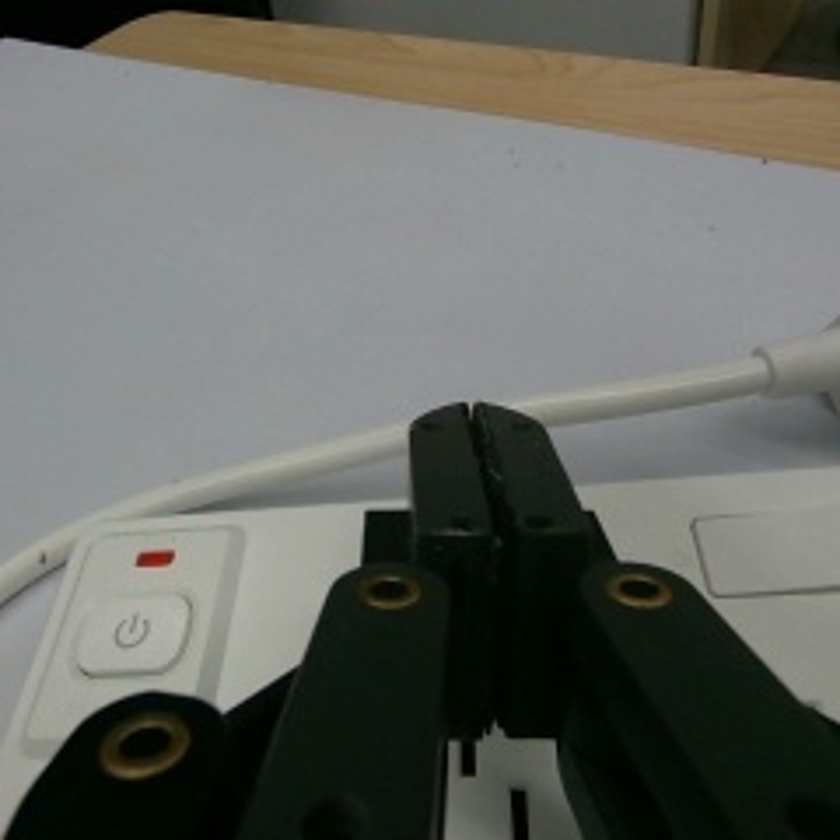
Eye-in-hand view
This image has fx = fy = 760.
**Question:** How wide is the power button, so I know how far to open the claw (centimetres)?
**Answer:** The power button: about 1.2 cm.

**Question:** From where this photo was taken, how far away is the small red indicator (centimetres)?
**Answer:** Roughly 12.8 cm from the viewpoint.

